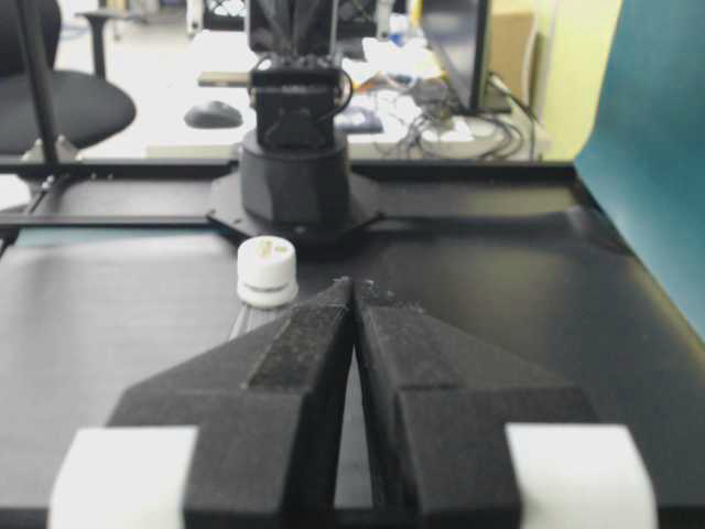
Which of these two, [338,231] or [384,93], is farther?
[384,93]

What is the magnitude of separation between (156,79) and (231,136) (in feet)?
8.037

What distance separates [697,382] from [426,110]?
799mm

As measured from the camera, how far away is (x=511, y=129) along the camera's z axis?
1243mm

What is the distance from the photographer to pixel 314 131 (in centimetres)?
77.9

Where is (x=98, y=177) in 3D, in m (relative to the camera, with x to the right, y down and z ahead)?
(-0.349, -0.136, 1.000)

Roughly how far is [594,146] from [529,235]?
0.213 meters

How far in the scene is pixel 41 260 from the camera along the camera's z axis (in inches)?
31.21

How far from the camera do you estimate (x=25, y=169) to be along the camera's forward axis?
1016 millimetres

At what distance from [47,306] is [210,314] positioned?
16.6cm

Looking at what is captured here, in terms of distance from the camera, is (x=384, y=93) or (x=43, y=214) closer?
(x=43, y=214)

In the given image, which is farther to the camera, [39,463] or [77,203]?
[77,203]

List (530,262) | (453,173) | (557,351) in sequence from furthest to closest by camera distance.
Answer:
(453,173) → (530,262) → (557,351)

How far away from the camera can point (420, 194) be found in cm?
95.6

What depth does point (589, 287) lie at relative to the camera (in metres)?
0.747

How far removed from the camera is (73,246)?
0.820 metres

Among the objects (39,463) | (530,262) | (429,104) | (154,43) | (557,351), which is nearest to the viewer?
(39,463)

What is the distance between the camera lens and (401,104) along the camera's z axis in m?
1.330

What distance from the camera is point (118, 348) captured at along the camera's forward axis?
653 millimetres

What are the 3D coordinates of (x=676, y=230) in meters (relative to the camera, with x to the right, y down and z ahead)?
(0.348, -0.047, 0.756)

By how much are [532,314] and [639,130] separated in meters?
0.303

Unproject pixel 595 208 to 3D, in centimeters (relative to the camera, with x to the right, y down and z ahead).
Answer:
(31.9, -8.5, 92.2)

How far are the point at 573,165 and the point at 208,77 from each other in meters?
0.789
